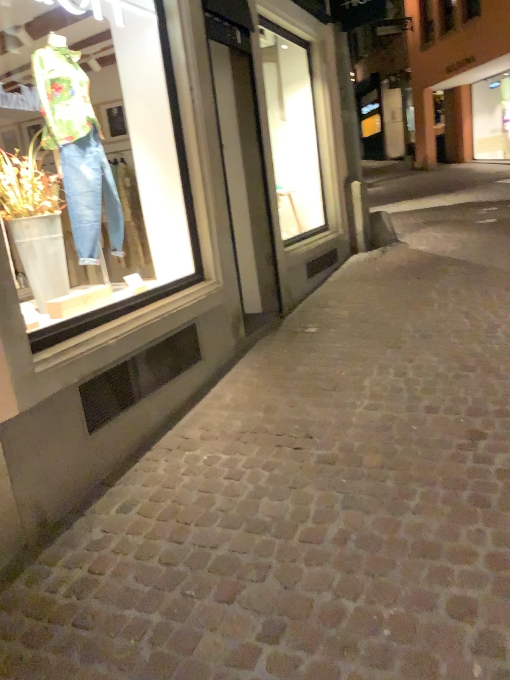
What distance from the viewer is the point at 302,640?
5.34 ft

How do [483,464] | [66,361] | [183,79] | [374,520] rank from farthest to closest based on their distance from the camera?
[183,79], [66,361], [483,464], [374,520]

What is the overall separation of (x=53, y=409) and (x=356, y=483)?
1.31 meters

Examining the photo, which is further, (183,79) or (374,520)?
(183,79)

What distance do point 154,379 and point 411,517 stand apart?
162cm

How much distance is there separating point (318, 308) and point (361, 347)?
1.09m

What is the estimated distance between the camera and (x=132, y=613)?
6.00 ft

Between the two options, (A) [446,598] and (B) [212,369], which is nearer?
(A) [446,598]

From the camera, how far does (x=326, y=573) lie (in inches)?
73.3

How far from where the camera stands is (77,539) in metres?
2.25

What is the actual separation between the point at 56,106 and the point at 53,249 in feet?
2.89

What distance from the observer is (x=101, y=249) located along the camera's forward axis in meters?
3.56

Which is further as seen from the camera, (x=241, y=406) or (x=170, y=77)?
(x=170, y=77)

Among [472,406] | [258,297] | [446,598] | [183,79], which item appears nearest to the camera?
[446,598]

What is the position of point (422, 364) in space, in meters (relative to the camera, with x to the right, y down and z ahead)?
(1.02, 0.19, 3.41)

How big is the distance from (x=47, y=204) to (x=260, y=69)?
7.30 ft

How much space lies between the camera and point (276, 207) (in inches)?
193

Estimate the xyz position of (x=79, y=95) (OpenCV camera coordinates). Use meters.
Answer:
(-1.06, -1.44, 3.43)

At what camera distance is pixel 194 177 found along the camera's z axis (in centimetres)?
371

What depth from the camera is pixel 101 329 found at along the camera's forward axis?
2.83m

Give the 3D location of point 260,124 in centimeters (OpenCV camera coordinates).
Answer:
(5, -169, 461)

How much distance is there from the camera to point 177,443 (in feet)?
9.51

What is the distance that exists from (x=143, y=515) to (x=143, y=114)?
8.66 feet
